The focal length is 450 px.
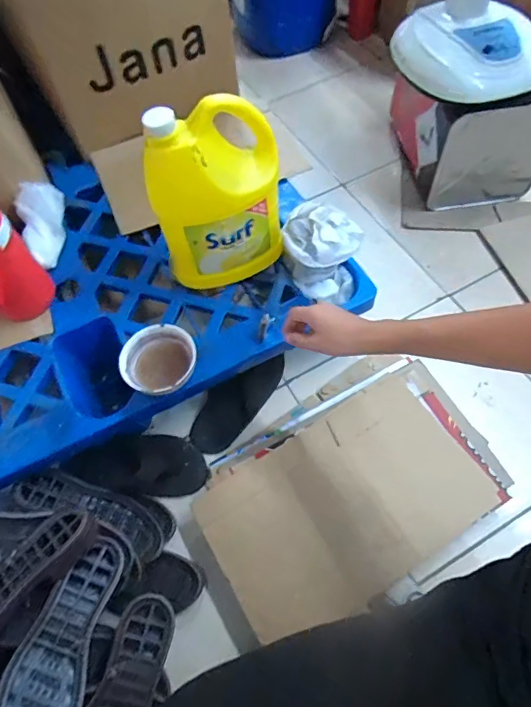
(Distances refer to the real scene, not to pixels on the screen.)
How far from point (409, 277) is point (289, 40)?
1031mm

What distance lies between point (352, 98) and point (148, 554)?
128.2 centimetres

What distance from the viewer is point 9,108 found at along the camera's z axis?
33.47 inches

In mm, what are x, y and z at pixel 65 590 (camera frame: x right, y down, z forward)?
(-256, 302, 573)

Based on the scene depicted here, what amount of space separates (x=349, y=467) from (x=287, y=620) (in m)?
0.243

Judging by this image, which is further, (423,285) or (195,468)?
(423,285)

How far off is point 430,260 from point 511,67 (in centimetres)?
37.3

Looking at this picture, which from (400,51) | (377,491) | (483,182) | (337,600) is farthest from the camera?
(483,182)

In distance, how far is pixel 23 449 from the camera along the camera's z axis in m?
0.689

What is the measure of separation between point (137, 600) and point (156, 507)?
0.566 feet

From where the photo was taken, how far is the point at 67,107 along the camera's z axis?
906 millimetres

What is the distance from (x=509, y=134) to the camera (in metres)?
0.918

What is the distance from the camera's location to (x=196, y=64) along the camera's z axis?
3.063 ft

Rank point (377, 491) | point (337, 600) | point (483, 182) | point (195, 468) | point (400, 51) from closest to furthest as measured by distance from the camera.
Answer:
point (337, 600)
point (377, 491)
point (195, 468)
point (400, 51)
point (483, 182)

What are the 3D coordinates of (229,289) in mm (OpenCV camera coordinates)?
(-64, -116, 808)

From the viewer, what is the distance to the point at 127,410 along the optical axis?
703mm

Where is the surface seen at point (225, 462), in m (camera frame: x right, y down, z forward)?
(-0.069, 0.185, 0.764)

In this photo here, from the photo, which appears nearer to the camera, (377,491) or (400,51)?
(377,491)

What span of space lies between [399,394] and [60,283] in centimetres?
65.5

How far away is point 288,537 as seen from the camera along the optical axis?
686mm

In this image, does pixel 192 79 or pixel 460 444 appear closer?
pixel 460 444

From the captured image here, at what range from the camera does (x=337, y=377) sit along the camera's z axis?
2.873 feet

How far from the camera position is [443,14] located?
91.8cm
